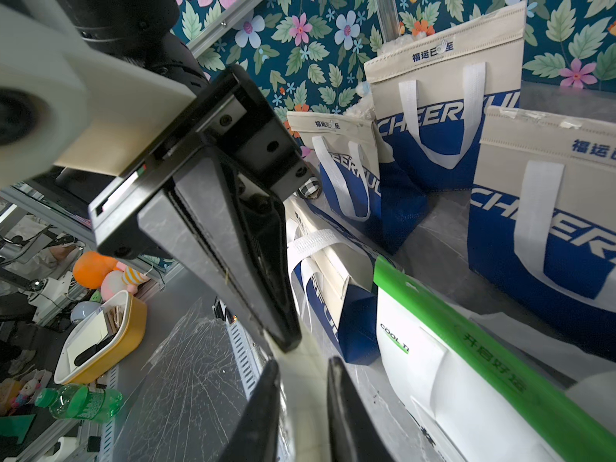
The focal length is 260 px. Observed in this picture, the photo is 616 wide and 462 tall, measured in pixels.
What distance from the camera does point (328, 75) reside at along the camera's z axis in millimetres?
800

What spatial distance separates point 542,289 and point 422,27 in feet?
2.33

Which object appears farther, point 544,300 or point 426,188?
point 426,188

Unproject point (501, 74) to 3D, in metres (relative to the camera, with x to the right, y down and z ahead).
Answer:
(0.256, -0.195, 0.353)

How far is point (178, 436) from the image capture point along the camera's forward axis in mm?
505

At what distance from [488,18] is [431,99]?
3.99 inches

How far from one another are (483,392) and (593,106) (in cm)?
59.9

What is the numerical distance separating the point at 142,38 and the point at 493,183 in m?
0.33

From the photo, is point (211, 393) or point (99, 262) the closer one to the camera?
point (211, 393)

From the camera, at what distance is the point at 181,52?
0.507ft

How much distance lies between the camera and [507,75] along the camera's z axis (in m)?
0.35

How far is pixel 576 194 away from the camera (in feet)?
0.76

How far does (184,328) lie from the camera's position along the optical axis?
0.66m

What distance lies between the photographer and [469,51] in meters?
0.35

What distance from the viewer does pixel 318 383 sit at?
0.09 meters

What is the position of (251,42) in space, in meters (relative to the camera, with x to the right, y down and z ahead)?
(-0.148, -0.459, 0.660)

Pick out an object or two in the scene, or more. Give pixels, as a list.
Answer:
- blurred cream strip (304, 372)

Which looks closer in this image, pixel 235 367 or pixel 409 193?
pixel 409 193
